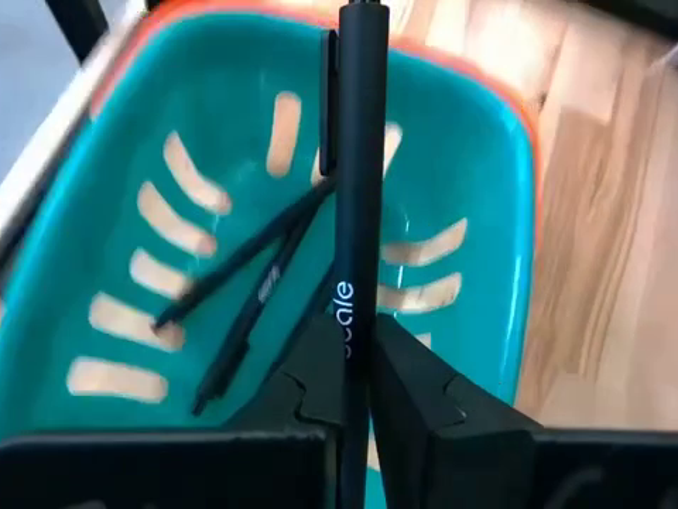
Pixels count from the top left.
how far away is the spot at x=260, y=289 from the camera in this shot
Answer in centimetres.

24.3 centimetres

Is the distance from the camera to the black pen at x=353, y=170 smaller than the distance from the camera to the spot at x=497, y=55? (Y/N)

Y

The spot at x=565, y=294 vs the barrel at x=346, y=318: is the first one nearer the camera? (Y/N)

N

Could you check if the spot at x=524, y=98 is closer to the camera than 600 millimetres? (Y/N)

Y

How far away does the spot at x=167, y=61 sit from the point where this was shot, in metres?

0.179 metres

